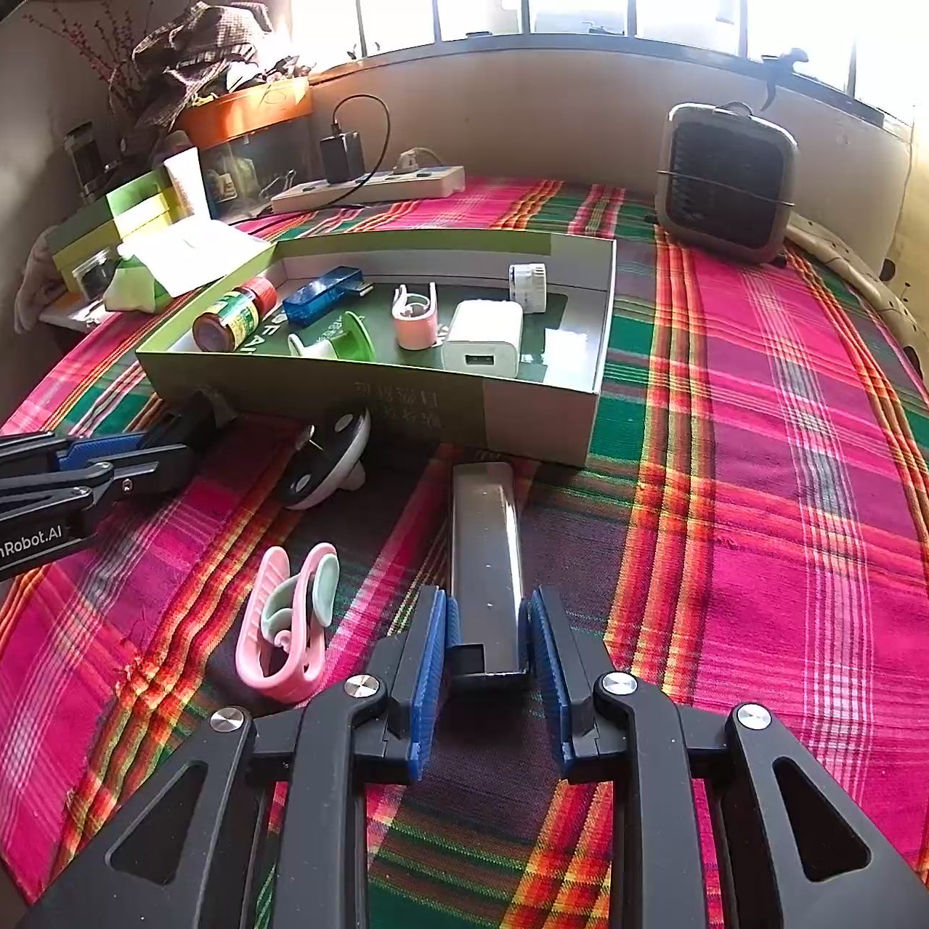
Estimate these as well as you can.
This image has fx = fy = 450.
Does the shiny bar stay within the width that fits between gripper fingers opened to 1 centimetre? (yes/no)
No
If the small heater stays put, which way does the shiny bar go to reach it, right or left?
right
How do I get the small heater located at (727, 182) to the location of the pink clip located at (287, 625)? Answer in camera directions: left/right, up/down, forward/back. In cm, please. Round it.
25 left, 29 down, 14 back
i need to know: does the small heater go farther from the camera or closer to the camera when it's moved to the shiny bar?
closer
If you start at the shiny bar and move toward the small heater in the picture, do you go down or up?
up
